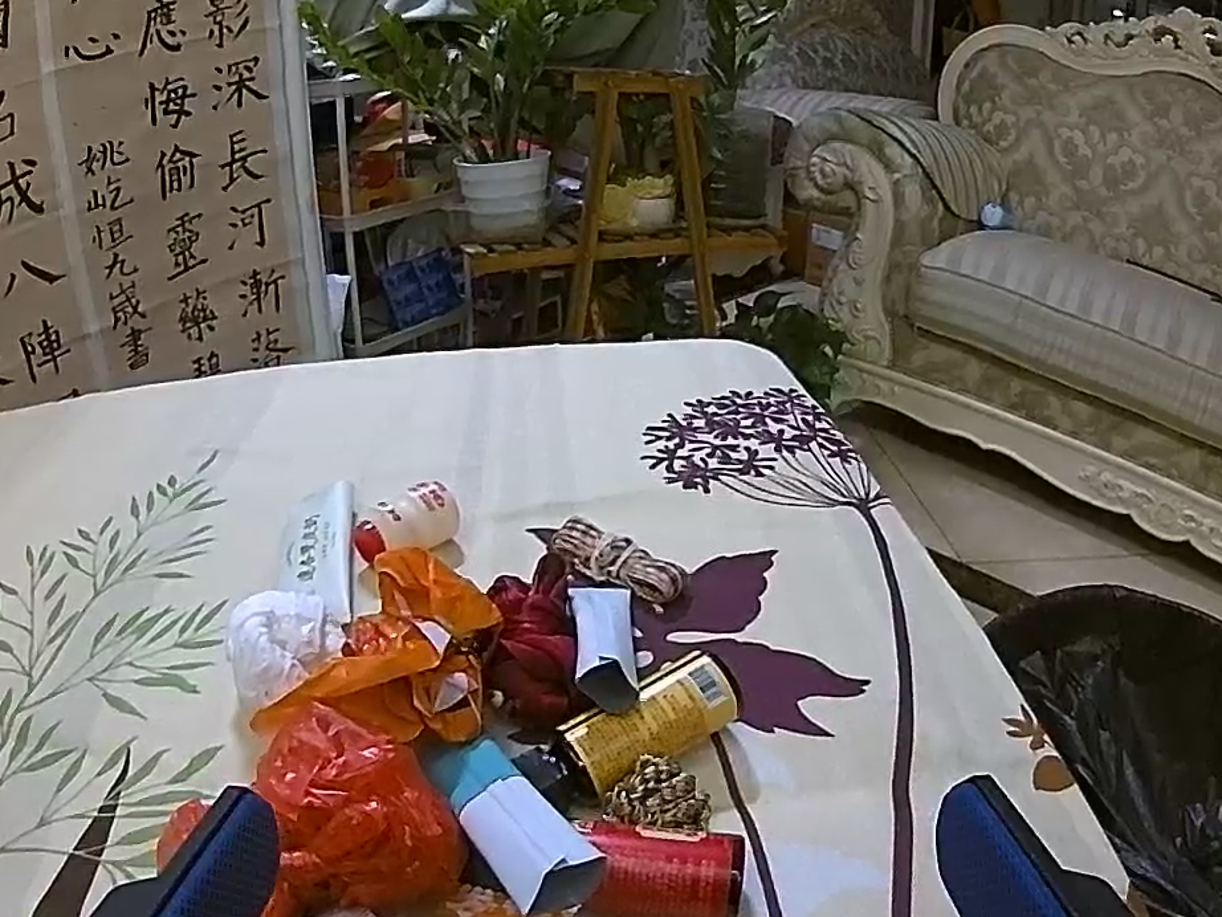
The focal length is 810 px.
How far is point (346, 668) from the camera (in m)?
0.201
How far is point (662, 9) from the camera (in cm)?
143.9
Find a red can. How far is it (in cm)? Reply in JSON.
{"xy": [663, 879], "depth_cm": 18.4}
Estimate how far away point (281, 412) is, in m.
0.436
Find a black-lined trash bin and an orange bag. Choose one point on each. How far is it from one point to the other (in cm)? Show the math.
Black-lined trash bin: at (1216, 765), depth ~ 39.0 cm
Orange bag: at (391, 675), depth ~ 20.1 cm
Offset in the image plane ~ 44.6 cm
Depth offset = 39.0 - 20.1 = 18.9 cm
Distance = sqrt(offset in the image plane**2 + depth offset**2) = sqrt(44.6**2 + 18.9**2) = 48.4 cm
